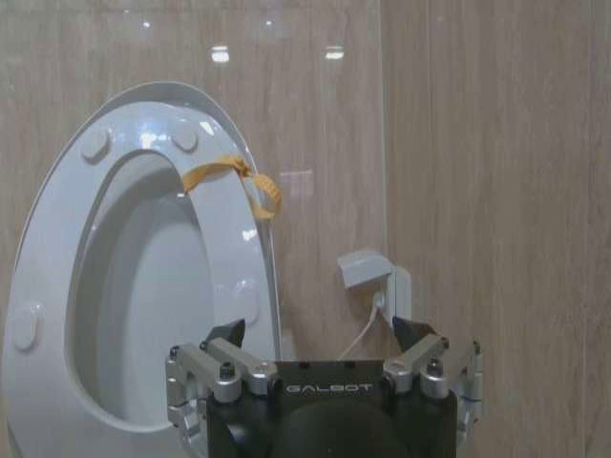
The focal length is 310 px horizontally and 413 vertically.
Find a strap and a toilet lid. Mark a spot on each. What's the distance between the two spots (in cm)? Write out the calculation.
Strap: pixel (223, 164), depth: about 44.7 cm
Toilet lid: pixel (77, 324), depth: about 44.5 cm
Gap in the image plane: about 27.7 cm
Depth gap = 44.7 - 44.5 = 0.2 cm
Total distance = sqrt(gap in the image plane^2 + depth gap^2) = sqrt(27.7^2 + 0.2^2) = 27.7 cm
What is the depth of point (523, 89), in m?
0.344
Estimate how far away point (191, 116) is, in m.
0.471
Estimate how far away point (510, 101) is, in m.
0.364
